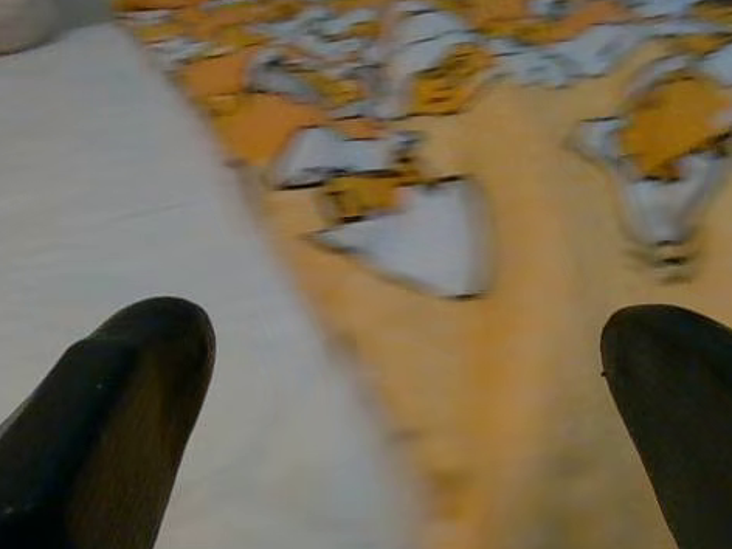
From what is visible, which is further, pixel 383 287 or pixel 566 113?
pixel 566 113

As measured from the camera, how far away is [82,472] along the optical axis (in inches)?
2.39

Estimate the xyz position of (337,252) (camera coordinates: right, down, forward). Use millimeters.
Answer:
(-19, -14, 415)

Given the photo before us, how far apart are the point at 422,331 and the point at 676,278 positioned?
0.150 metres

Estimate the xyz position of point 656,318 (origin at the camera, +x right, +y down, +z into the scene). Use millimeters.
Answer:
(43, 7, 93)

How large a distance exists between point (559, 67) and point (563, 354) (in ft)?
1.571

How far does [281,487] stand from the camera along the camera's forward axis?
0.307m

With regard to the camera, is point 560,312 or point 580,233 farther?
point 580,233

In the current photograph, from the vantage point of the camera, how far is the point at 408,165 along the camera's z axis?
49.5 cm

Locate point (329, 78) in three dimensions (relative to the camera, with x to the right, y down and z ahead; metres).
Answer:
(-0.043, -0.231, 0.746)

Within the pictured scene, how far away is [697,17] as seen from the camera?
0.826 m

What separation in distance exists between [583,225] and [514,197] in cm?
4.8

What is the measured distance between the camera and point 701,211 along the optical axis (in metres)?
0.391

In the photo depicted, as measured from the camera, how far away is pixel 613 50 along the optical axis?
690mm

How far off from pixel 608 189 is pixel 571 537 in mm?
243

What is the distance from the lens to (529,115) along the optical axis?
0.492m

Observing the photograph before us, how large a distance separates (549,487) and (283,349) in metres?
0.176

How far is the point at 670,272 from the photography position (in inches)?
14.45

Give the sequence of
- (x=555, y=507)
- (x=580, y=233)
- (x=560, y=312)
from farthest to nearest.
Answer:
(x=580, y=233)
(x=560, y=312)
(x=555, y=507)

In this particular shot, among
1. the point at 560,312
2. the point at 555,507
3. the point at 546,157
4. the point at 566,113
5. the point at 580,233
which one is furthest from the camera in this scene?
the point at 566,113

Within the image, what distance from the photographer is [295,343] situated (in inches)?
15.36

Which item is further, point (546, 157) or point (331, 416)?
point (546, 157)

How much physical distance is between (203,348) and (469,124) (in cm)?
44.3
